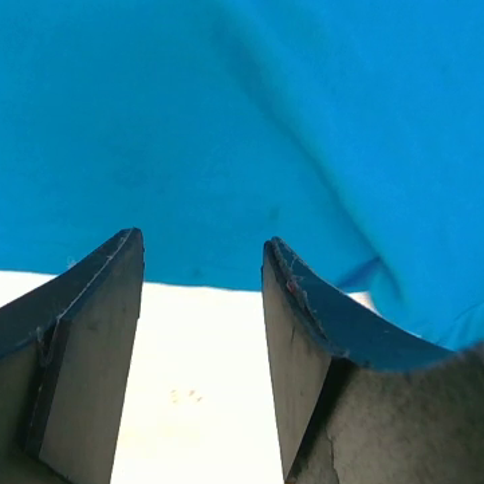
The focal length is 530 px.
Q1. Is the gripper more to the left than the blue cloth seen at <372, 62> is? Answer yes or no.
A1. yes

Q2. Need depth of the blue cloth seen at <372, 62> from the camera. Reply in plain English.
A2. The blue cloth seen at <372, 62> sits about 28.8 centimeters away.

